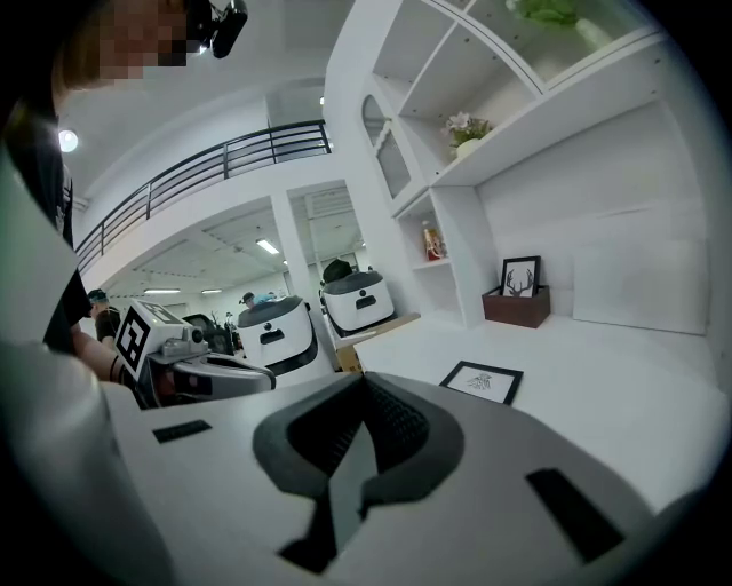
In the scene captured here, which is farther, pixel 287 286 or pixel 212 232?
pixel 287 286

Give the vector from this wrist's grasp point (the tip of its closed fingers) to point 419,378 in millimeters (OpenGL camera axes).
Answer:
(139, -169, -290)

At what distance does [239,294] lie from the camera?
133.99 inches

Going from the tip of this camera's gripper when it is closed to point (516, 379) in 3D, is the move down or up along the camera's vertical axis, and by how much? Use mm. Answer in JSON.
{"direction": "down", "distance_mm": 125}

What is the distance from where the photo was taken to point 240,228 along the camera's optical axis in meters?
2.647

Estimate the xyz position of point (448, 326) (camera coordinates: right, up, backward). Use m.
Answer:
(0.318, -0.144, -0.624)

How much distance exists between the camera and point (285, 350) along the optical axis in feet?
3.565

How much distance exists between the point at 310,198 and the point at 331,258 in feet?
5.037

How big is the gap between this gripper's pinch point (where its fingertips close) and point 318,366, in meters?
1.270

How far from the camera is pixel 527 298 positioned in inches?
15.50

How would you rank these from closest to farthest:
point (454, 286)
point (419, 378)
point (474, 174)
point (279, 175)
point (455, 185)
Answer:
point (419, 378) < point (474, 174) < point (455, 185) < point (454, 286) < point (279, 175)

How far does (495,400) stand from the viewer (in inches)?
9.39

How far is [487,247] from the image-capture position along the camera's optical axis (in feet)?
1.892

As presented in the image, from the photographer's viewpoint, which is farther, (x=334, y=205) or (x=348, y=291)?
(x=334, y=205)

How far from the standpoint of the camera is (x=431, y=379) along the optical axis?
376 mm

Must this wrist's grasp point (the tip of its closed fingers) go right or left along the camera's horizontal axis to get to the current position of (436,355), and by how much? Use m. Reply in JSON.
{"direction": "right", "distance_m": 0.213}

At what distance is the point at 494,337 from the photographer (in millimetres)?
447

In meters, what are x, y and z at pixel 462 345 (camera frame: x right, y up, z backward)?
(0.293, -0.169, -0.476)

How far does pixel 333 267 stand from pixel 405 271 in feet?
2.188

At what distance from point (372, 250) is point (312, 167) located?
4.574 ft

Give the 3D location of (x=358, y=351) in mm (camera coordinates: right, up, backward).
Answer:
(-30, -247, -663)

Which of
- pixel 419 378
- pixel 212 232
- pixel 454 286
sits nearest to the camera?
pixel 419 378

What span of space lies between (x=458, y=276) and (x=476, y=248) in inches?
5.58

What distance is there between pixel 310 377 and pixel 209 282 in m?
3.850

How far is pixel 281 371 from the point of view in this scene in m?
1.081

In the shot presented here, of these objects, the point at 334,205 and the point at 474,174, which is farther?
the point at 334,205

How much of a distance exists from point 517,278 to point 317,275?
12.936 feet
